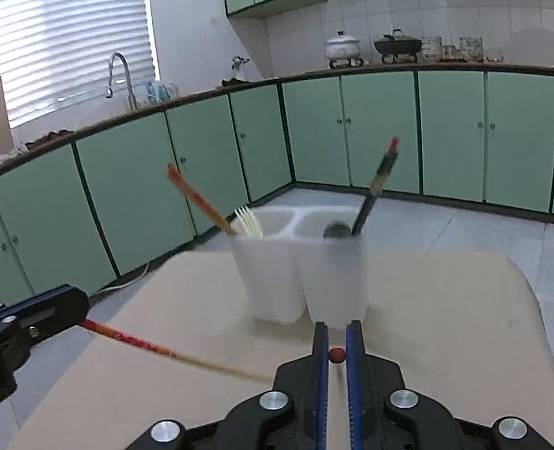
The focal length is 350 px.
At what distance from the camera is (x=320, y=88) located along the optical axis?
6.694ft

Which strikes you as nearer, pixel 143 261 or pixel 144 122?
pixel 144 122

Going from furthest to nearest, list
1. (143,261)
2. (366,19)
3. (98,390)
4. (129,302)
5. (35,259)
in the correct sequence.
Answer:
(366,19), (143,261), (35,259), (129,302), (98,390)

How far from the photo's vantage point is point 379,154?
6.441 feet

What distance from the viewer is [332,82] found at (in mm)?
1962

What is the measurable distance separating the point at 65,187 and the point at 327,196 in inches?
60.92

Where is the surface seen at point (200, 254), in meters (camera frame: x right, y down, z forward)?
(-0.142, 0.052, 0.640)

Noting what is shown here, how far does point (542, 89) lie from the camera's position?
1.172 metres

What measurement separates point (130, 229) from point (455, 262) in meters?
1.541

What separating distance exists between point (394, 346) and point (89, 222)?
5.022 feet

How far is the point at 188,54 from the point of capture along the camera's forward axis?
2.272 metres

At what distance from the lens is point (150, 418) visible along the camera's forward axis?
310 millimetres

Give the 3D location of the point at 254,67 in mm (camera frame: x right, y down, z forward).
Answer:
(-220, -1302, 2723)

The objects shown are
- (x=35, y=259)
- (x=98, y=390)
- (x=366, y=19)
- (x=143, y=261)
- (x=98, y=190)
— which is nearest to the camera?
(x=98, y=390)

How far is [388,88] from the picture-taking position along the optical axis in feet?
5.711

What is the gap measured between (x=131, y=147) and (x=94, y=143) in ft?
0.635

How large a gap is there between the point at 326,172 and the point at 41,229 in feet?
5.680

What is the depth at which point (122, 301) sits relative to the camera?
1.535m

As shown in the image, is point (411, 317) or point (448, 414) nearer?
point (448, 414)

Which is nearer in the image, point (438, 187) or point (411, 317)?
point (411, 317)

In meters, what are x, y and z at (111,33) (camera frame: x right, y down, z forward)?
(-1.104, -1.206, 1.821)

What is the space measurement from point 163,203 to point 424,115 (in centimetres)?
142.1

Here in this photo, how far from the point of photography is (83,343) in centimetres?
127.5
